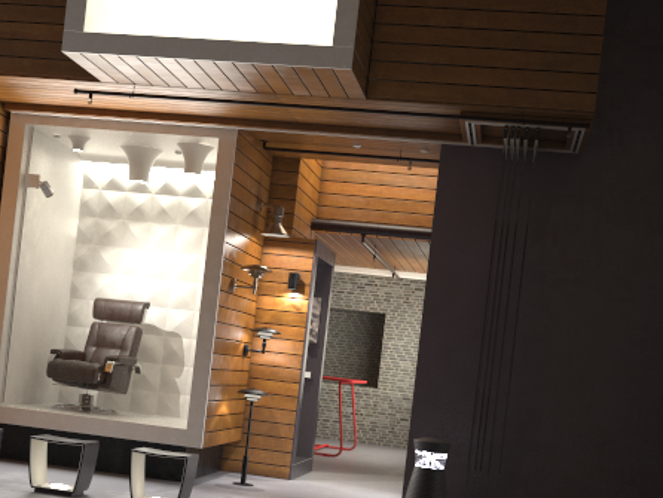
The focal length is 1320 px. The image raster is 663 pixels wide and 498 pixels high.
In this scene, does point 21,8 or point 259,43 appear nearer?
point 259,43

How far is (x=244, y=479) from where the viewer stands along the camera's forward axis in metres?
11.5

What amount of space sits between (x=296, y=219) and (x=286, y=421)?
1960 mm

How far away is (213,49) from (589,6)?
267 cm

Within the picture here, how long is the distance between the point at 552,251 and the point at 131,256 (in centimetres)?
422

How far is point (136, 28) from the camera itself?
402 inches

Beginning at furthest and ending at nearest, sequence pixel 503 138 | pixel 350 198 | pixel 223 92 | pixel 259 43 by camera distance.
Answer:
pixel 350 198 > pixel 503 138 > pixel 223 92 > pixel 259 43

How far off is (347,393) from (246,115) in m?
10.2

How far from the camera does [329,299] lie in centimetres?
1387

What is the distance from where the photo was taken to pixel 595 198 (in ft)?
35.4

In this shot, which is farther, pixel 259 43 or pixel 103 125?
pixel 103 125

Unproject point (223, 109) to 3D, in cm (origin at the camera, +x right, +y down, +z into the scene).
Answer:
(-86, -111, 1057)

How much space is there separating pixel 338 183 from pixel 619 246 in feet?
13.4

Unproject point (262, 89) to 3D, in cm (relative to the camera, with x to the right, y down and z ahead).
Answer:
(-51, -115, 968)

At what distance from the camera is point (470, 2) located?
380 inches

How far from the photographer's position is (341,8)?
8800 mm

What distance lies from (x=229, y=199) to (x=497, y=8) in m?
2.78

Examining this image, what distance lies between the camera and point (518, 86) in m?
9.53

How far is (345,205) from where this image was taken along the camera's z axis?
14.1m

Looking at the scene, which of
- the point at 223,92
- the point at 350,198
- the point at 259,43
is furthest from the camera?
the point at 350,198

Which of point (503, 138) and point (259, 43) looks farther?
point (503, 138)

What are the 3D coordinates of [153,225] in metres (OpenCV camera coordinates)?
(-1.73, -0.23, 12.82)

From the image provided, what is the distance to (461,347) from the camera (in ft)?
35.4
